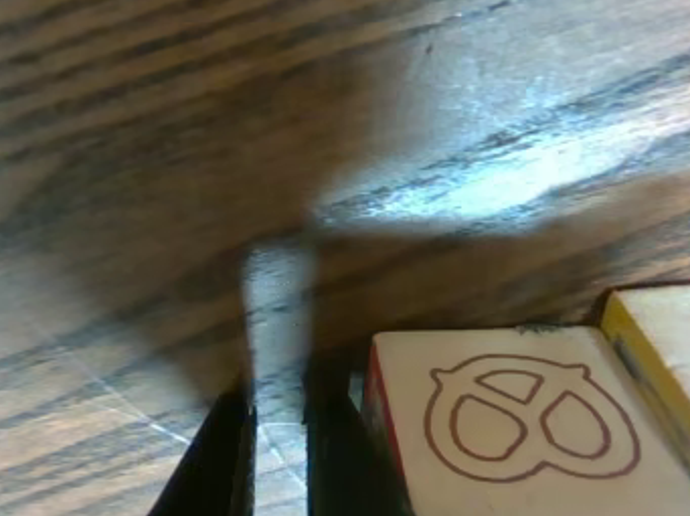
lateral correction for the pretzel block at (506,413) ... Right.
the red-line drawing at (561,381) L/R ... Right.
